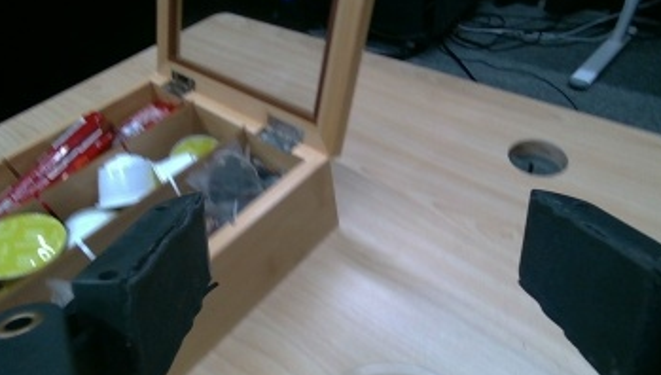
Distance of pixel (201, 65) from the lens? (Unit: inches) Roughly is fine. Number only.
15
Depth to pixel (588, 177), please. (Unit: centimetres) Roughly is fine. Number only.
35
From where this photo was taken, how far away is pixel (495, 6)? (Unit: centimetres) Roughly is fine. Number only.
201
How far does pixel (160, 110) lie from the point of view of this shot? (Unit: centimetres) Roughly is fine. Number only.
38
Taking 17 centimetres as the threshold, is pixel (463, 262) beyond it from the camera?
yes
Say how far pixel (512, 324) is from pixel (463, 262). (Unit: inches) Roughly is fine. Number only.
2
